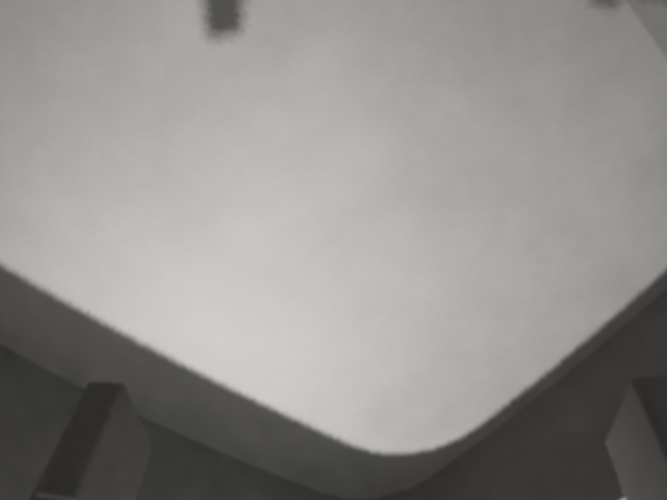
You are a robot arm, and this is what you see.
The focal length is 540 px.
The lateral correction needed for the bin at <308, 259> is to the left.
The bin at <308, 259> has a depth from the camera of 190 mm.
